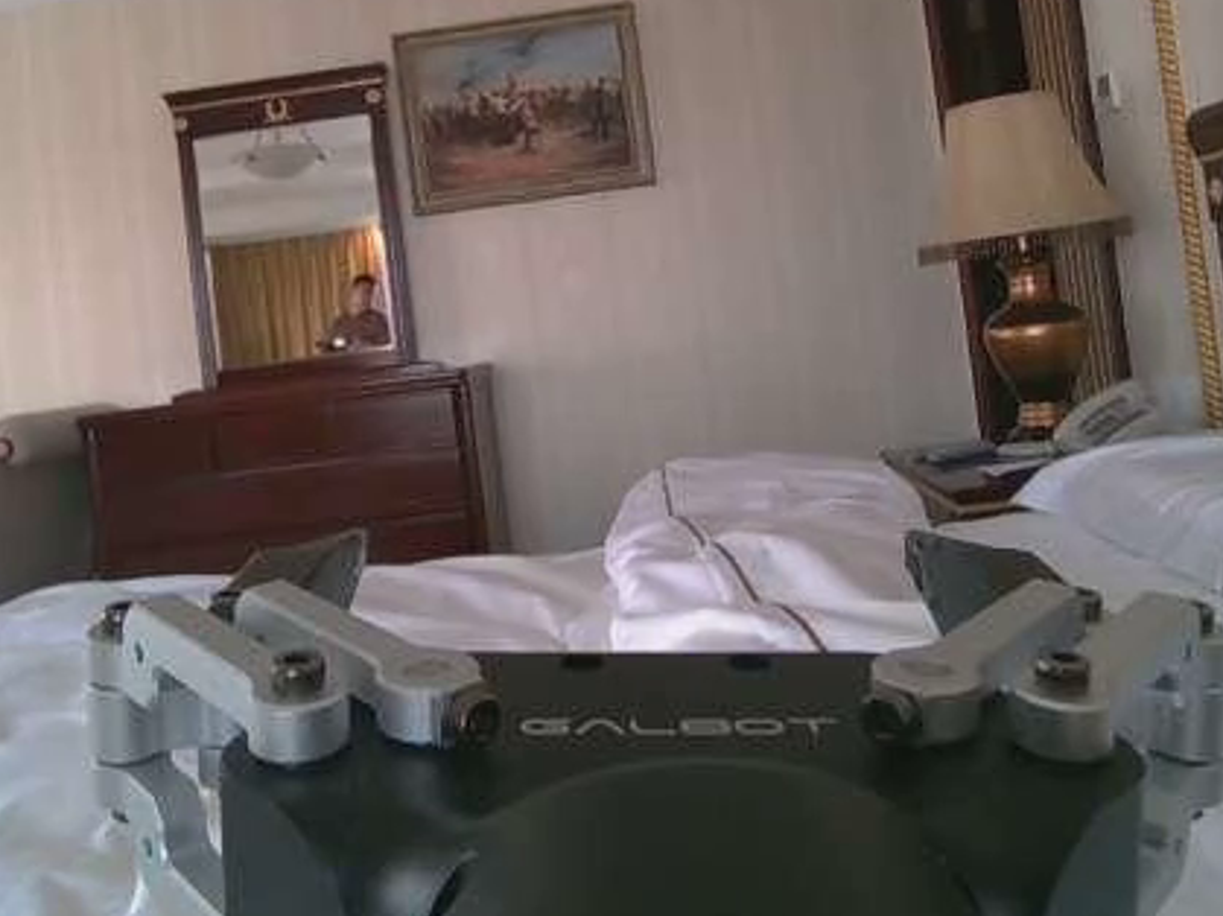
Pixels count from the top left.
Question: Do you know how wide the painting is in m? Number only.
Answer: 0.8

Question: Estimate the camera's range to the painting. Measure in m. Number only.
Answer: 3.7

